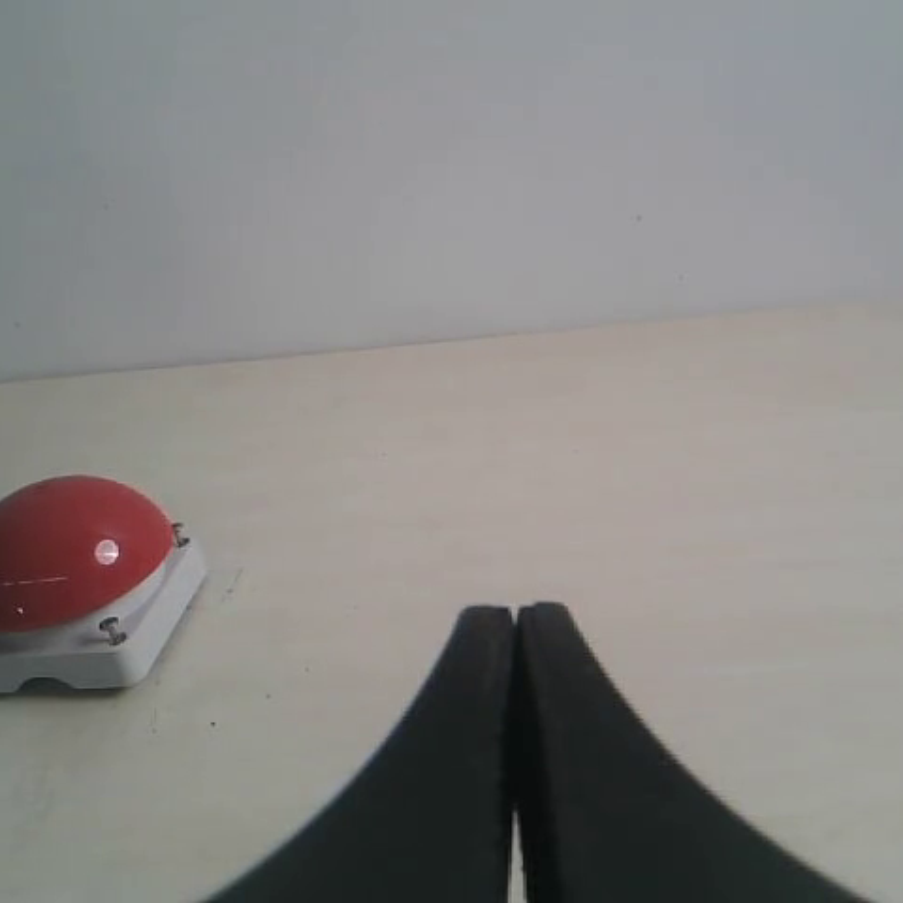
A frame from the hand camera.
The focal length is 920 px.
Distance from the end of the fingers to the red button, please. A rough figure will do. 327 millimetres
